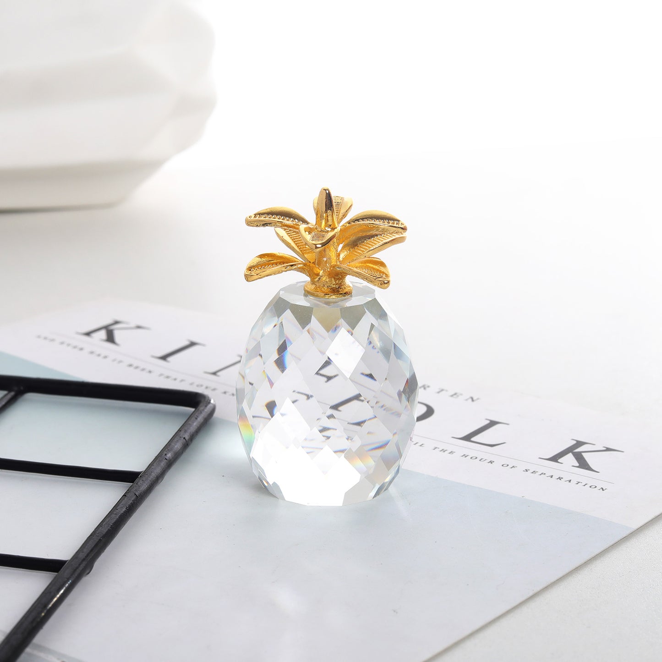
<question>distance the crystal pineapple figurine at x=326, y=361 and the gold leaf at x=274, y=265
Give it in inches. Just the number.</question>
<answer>1.2</answer>
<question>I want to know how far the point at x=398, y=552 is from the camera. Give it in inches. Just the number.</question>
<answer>11.9</answer>
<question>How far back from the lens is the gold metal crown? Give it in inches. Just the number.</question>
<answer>12.2</answer>
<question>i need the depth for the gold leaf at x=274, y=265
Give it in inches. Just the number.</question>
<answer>12.5</answer>
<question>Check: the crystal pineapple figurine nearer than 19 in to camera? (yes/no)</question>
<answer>Yes</answer>
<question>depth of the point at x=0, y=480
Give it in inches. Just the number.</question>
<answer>13.1</answer>
